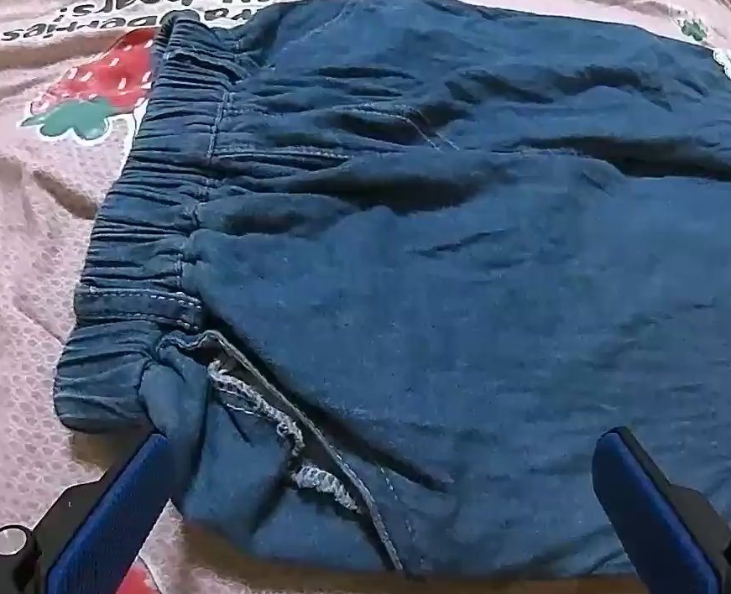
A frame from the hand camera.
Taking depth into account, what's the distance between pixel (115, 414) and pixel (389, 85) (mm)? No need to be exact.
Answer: 178
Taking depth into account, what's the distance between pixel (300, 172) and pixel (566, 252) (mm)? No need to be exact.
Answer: 101
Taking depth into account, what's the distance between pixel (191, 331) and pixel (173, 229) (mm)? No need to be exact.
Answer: 36
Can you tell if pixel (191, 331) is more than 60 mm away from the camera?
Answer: Yes
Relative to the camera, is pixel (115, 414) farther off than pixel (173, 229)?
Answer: No
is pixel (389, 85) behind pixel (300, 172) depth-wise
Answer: Yes
